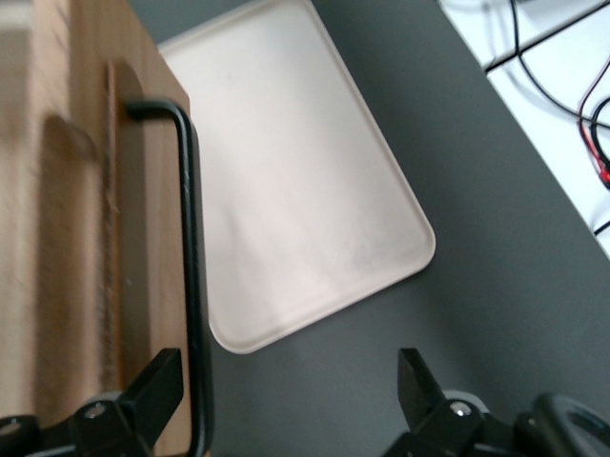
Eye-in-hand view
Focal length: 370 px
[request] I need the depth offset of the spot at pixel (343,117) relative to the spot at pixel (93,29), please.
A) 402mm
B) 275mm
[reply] B) 275mm
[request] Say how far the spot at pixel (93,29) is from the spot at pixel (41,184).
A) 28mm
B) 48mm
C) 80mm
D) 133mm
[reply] C) 80mm
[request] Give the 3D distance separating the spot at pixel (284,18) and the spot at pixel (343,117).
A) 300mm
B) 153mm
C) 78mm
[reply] B) 153mm
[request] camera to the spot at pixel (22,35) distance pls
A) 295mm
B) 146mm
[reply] B) 146mm
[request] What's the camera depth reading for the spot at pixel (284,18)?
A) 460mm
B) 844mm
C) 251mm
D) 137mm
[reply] A) 460mm
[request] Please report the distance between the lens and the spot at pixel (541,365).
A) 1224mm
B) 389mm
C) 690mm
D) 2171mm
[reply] B) 389mm
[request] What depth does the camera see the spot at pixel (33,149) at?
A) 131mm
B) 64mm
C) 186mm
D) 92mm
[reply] A) 131mm
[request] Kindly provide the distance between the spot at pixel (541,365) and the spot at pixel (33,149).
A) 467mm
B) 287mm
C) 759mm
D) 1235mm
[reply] A) 467mm
